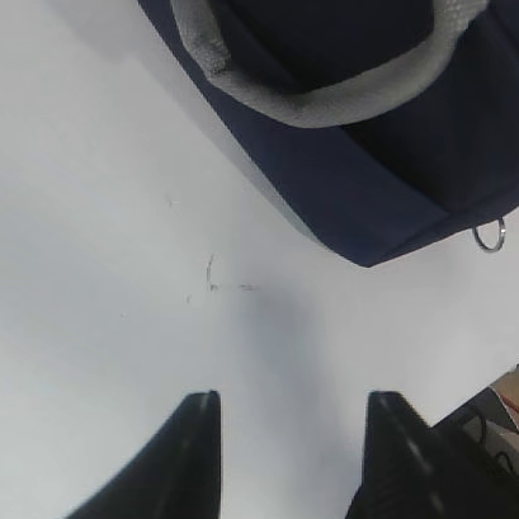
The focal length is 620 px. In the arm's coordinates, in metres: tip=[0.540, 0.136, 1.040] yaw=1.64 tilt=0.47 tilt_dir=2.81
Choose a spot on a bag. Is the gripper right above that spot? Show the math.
Bag: pixel (385, 130)
Where the gripper would land: (206, 357)
Gap right in the image ≈ 0.064 m
Gap up in the image ≈ 0.105 m
Image right, in the arm's axes = (cos(yaw), sin(yaw)) = (cos(1.64), sin(1.64)) = (-0.069, 0.998)
Image up, in the arm's axes = (-sin(yaw), cos(yaw)) = (-0.998, -0.069)
Move = gap right × image right + gap up × image up = 0.064 × (-0.069, 0.998) + 0.105 × (-0.998, -0.069) = (-0.109, 0.057) m
Target = tip + move = (0.540, 0.136) + (-0.109, 0.057) = (0.431, 0.193) m
Distance to move = √((-0.109)² + 0.057²) = 0.123 m
Lined up (within 0.02 m)? 0.123 ≥ 0.02, so no
